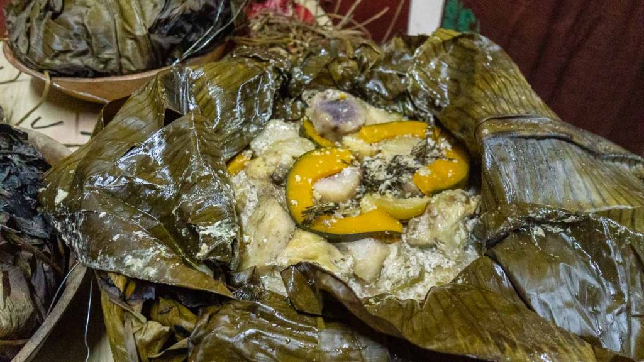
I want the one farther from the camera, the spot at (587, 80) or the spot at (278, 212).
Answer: The spot at (587, 80).
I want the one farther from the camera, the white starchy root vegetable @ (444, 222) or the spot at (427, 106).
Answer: The spot at (427, 106).
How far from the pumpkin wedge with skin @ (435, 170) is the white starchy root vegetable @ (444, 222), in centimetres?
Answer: Just about 7.4 cm.
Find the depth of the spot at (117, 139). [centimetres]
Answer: The camera is 64.9 cm from the spot at (117, 139).
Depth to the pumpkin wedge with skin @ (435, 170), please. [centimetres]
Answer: Estimated at 72.0 cm.
